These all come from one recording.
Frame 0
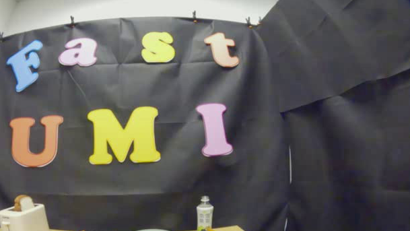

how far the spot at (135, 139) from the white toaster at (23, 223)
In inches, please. About 26.6 inches
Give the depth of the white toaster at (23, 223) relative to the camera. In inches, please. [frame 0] About 17.1 inches
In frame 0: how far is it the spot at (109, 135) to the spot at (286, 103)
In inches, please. About 38.3 inches
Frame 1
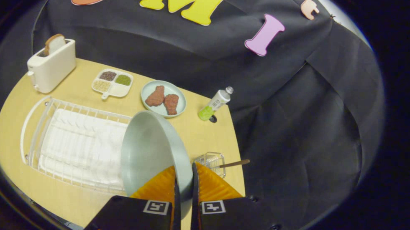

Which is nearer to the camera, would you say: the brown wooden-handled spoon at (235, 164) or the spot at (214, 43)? The brown wooden-handled spoon at (235, 164)
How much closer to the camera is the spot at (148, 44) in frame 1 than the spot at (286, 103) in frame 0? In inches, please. 25.5 inches
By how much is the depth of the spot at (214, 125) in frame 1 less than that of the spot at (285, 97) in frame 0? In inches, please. 20.8 inches
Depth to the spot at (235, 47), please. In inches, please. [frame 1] About 24.5 inches
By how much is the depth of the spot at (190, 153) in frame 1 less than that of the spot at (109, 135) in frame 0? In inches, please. 19.3 inches
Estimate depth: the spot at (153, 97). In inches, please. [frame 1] About 21.0 inches
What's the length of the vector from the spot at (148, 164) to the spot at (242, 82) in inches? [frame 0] About 28.4 inches
